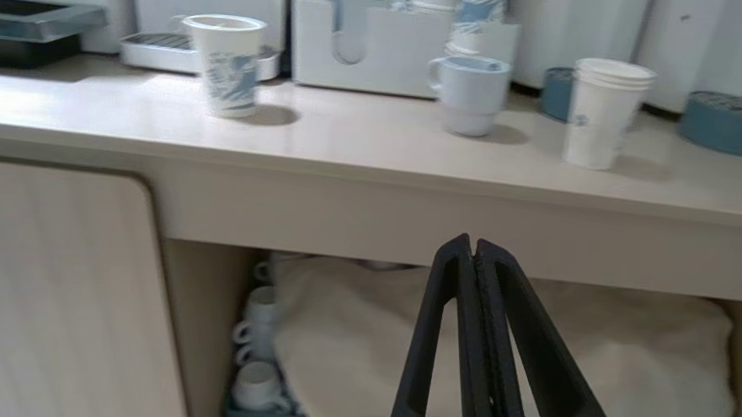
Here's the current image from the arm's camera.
Is the cup located at (468, 77) under 0.2 metres across?

yep

Horizontally in the photo, is the path from the white cloth bag located at (644, 337) to the cup located at (468, 77) to the right or to the left?

left

Answer up or down. In the frame, which way is the white cloth bag located at (644, 337) from the cup located at (468, 77)?

down

